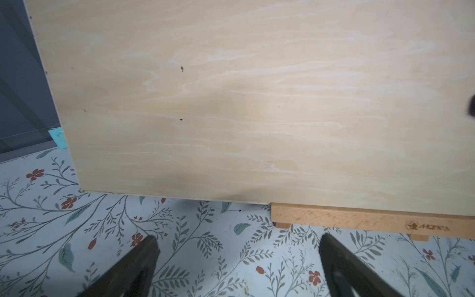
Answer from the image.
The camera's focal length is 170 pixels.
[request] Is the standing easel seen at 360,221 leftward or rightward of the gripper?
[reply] right
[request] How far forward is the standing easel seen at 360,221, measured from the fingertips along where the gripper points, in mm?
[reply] 58 mm
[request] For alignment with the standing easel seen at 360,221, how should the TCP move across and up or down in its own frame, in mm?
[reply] right 126 mm / down 52 mm
